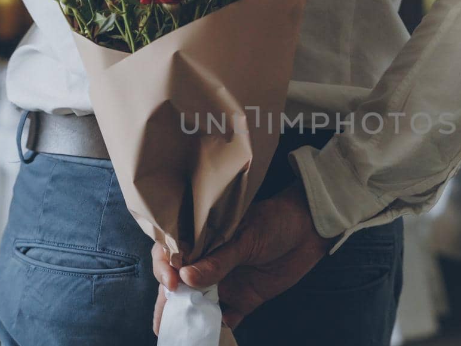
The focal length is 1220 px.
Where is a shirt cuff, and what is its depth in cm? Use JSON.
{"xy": [334, 191], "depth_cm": 112.4}
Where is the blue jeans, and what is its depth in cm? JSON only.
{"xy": [113, 293], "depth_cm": 114.7}
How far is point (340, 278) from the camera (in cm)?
119.1
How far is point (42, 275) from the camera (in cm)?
117.8
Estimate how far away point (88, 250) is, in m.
1.157
